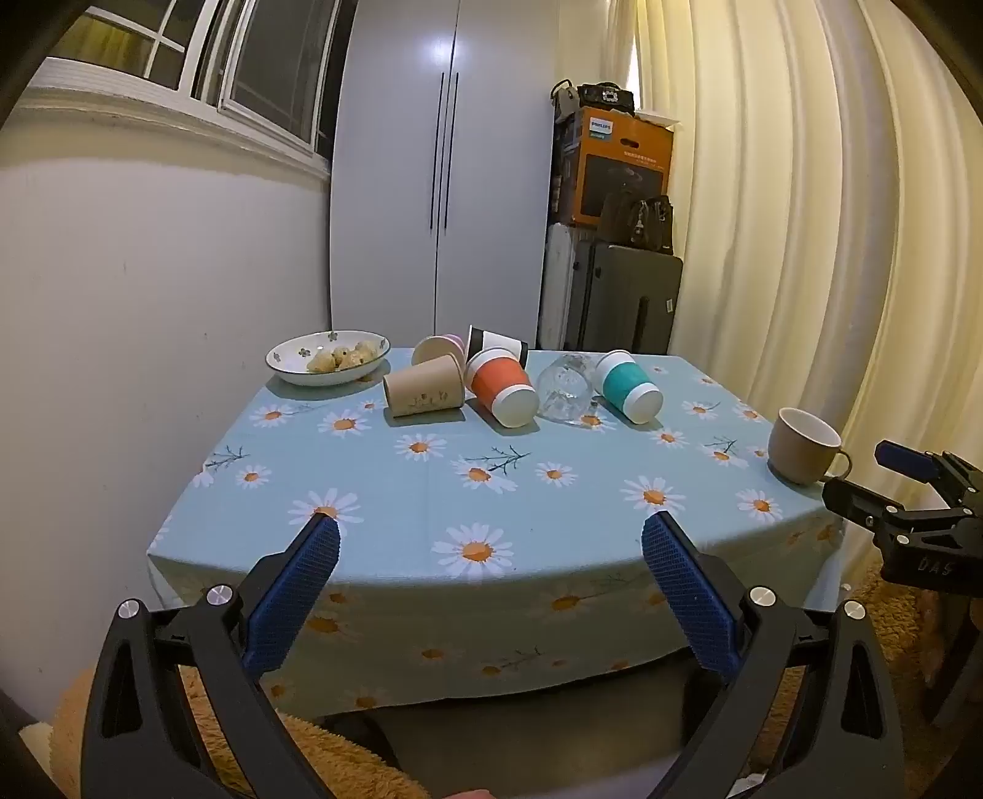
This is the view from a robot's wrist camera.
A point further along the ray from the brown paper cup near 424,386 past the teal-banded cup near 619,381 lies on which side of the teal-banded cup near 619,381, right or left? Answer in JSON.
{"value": "right"}
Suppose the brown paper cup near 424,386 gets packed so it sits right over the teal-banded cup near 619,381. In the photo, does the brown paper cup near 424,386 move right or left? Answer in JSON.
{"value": "right"}
